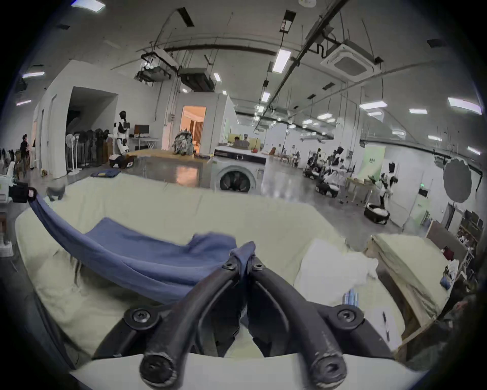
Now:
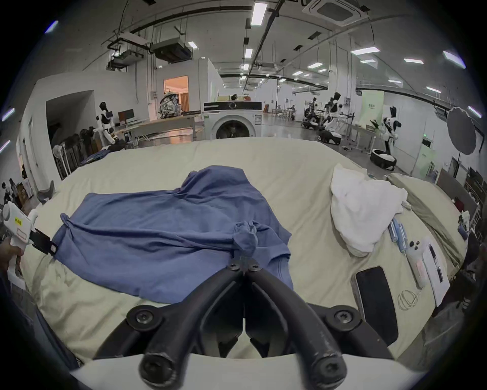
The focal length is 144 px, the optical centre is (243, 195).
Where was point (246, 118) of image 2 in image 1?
[249, 170]
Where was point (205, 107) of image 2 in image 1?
[215, 153]
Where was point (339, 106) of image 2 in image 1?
[341, 160]
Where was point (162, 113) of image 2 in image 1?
[176, 148]
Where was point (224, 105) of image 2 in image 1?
[232, 155]
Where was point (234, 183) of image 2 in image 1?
[226, 249]
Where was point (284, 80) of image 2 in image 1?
[293, 126]
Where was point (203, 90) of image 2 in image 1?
[217, 124]
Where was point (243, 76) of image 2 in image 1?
[257, 117]
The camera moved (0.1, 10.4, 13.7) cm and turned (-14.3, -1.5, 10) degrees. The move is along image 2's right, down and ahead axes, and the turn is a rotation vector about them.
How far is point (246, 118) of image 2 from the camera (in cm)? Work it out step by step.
Match in image 1: (249, 170)
Lens distortion: too large to triangulate
Depth by eye ≈ 130.5 cm
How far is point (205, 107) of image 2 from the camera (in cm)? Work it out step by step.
Match in image 1: (215, 153)
Lens distortion: too large to triangulate
Depth by eye ≈ 122.1 cm
